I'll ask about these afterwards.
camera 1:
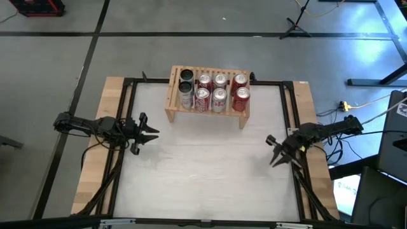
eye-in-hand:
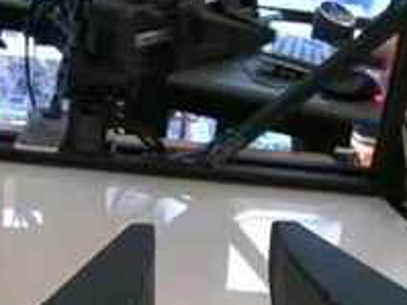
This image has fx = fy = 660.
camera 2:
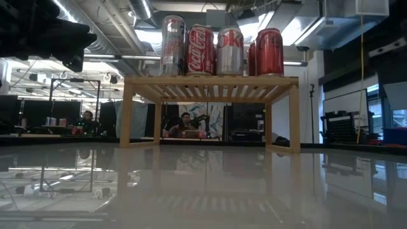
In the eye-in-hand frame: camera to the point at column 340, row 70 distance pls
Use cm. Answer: 77.0 cm
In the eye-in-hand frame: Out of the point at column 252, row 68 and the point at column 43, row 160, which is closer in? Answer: the point at column 43, row 160
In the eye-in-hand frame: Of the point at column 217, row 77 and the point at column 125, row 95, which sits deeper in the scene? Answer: the point at column 217, row 77
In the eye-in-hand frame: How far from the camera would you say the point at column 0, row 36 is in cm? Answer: 123.4 cm
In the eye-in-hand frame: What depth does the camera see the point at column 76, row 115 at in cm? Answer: 75.9 cm
